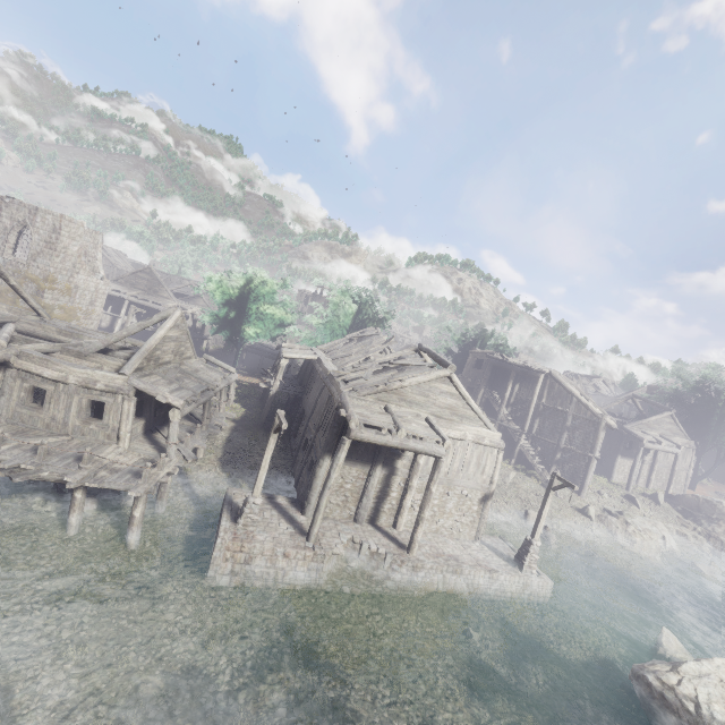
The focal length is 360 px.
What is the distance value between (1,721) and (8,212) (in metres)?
33.8

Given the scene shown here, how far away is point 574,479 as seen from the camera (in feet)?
99.0

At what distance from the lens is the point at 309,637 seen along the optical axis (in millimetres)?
11984

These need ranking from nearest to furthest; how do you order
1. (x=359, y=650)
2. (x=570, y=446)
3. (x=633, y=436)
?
(x=359, y=650)
(x=570, y=446)
(x=633, y=436)

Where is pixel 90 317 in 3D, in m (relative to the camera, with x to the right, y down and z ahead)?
(-24.50, -4.02, 32.59)

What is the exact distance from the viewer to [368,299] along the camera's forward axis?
36938 millimetres

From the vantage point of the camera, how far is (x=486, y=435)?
19141 millimetres

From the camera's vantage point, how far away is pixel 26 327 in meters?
20.8

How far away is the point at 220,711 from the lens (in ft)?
29.8

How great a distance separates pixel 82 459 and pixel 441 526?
54.5 feet

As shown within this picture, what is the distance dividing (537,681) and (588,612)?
6701mm

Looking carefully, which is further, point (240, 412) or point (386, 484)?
point (240, 412)

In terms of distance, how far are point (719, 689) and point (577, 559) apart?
9406mm

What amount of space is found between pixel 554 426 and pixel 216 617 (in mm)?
29495

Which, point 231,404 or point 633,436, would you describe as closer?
point 231,404

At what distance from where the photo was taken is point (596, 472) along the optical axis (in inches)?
1467

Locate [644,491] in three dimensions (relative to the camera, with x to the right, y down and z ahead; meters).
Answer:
(26.77, 12.23, 34.47)

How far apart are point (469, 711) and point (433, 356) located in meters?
13.8

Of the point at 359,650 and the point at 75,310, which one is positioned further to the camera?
the point at 75,310

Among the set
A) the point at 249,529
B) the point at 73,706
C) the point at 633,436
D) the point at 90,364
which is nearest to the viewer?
the point at 73,706

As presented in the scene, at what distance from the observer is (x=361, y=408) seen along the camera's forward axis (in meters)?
16.3

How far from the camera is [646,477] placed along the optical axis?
36812mm

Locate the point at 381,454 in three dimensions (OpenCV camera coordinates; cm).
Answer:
(89, 438, 1720)
